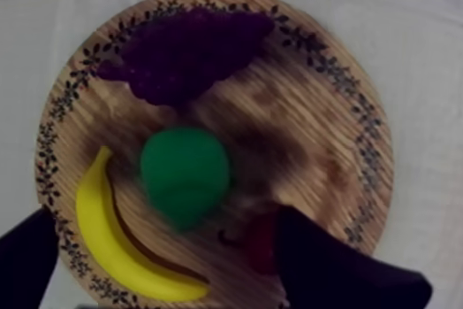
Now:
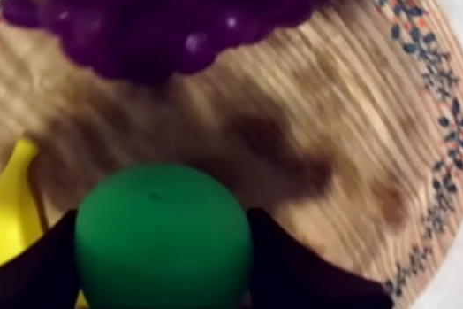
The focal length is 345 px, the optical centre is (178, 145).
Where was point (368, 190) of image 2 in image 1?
[314, 162]
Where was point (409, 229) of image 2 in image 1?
[351, 186]
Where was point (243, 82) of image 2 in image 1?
[226, 104]
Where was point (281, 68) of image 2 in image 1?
[246, 94]
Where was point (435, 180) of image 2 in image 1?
[360, 149]
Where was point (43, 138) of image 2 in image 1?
[115, 146]
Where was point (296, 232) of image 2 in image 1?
[271, 194]
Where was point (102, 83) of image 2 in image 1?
[150, 110]
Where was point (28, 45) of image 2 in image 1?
[107, 92]
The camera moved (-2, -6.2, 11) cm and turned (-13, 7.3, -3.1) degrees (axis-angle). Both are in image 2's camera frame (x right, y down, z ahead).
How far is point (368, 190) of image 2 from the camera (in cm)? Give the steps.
In image 1: (314, 162)
Lens distortion: too large to triangulate
Estimated depth ≈ 14.8 cm
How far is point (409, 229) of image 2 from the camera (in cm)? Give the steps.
In image 1: (351, 186)
Lens distortion: too large to triangulate
Estimated depth ≈ 14.7 cm
